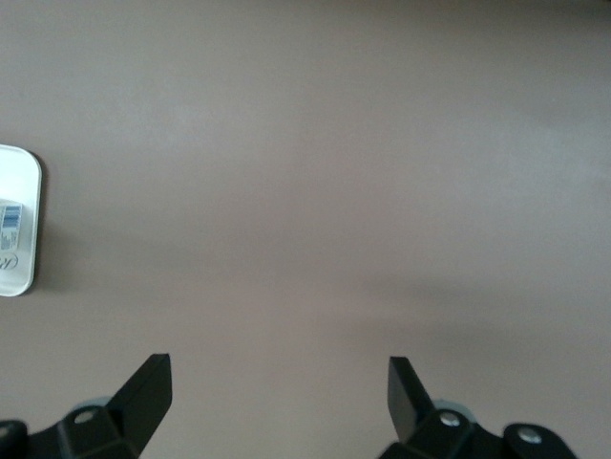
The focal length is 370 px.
Depth of pixel [175, 320] from the viewer?
56.5 centimetres.
What's the depth of pixel [192, 155] in this frame?
53.4 centimetres.
depth from camera for pixel [545, 382]
58.1 centimetres.
how far pixel [163, 138] from pixel [94, 113]
10.5 centimetres.
How far do you reckon pixel [221, 347] is from pixel [394, 161]?
38.5 centimetres.
Compute the norm of the vector from pixel [175, 320] to pixel [192, 155].
25.2 centimetres.
